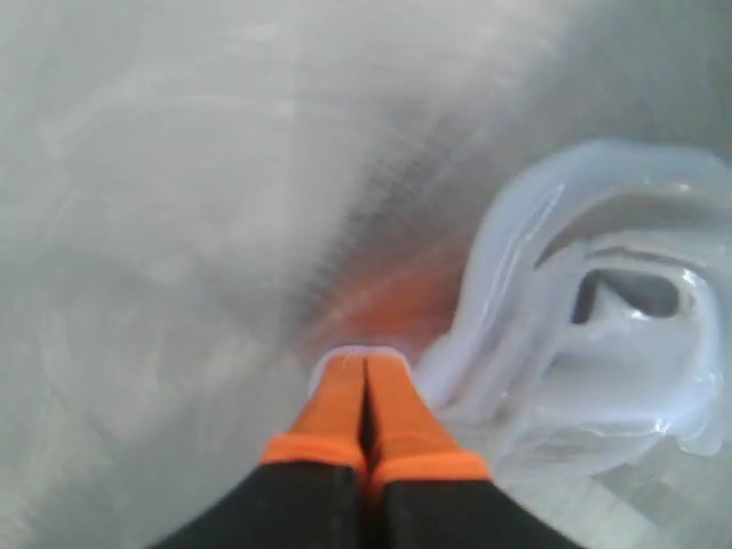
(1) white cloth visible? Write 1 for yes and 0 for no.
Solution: 0
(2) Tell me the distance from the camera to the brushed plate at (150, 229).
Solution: 10.9 cm
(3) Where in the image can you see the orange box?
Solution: I can't answer that: there isn't an orange box in the photo.
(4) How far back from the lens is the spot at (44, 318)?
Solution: 11.5 cm
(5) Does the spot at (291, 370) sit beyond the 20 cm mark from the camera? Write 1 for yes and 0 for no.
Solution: 0
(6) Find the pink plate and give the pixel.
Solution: I can't find the pink plate in this picture.
